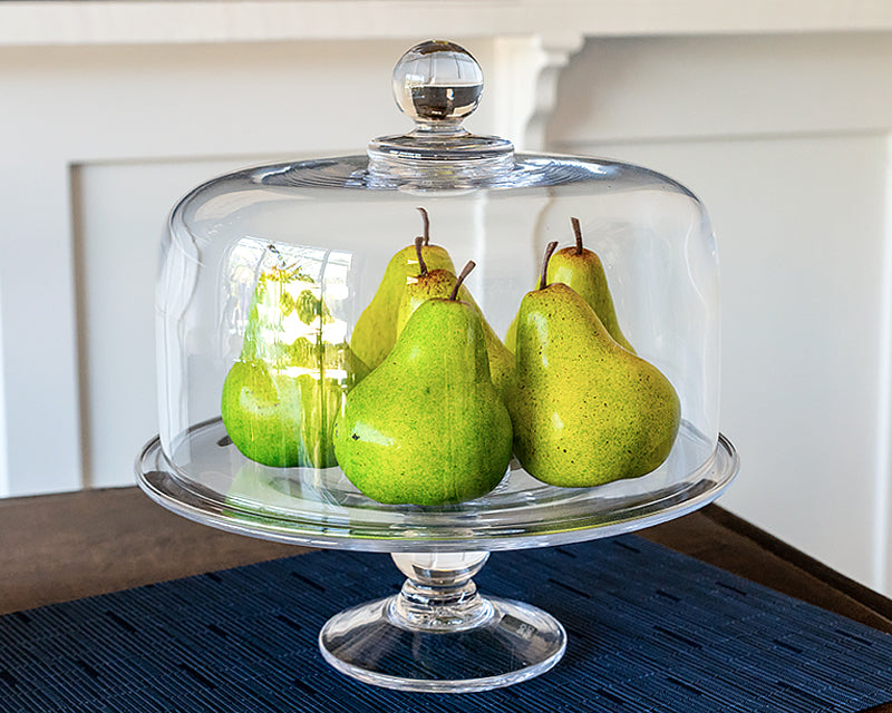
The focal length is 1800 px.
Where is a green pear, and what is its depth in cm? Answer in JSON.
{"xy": [428, 414], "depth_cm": 84.0}
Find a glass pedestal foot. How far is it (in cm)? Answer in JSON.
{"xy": [442, 633], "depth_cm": 95.9}
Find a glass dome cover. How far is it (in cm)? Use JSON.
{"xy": [436, 371], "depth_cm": 84.1}
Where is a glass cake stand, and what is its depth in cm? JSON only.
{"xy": [423, 553], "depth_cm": 85.9}
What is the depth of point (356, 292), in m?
0.897
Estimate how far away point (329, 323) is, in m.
0.889
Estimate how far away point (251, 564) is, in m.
1.099
